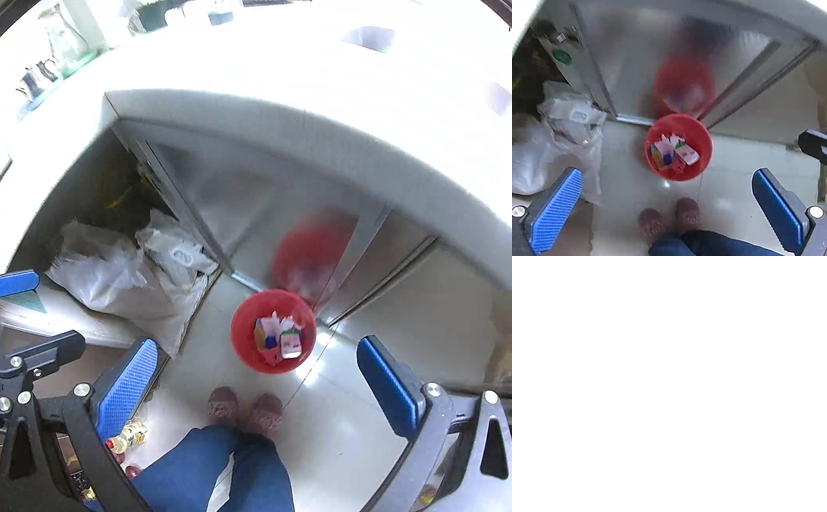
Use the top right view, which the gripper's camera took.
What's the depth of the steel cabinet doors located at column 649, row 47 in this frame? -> Around 31.0 cm.
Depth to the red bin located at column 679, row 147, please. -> Around 78.4 cm.
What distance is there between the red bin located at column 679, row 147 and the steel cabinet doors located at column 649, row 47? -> Around 52.2 cm.
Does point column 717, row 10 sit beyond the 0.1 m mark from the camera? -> Yes.
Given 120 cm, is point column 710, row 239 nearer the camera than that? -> Yes.
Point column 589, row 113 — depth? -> Around 60.5 cm.
